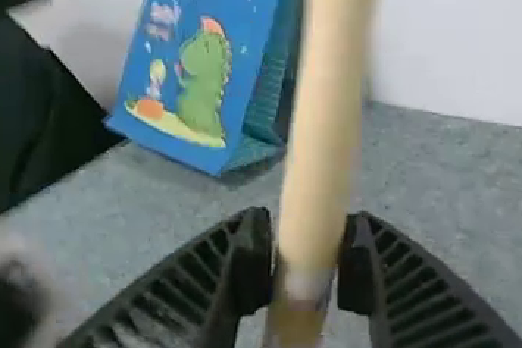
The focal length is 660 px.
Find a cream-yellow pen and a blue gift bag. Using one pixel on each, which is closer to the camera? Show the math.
Cream-yellow pen: at (324, 115), depth ≈ 11.2 cm
Blue gift bag: at (219, 27), depth ≈ 58.8 cm
Comparison: 11.2 < 58.8
Closer: cream-yellow pen
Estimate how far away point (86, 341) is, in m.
0.09
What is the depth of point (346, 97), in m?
0.11
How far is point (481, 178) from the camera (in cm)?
48.3
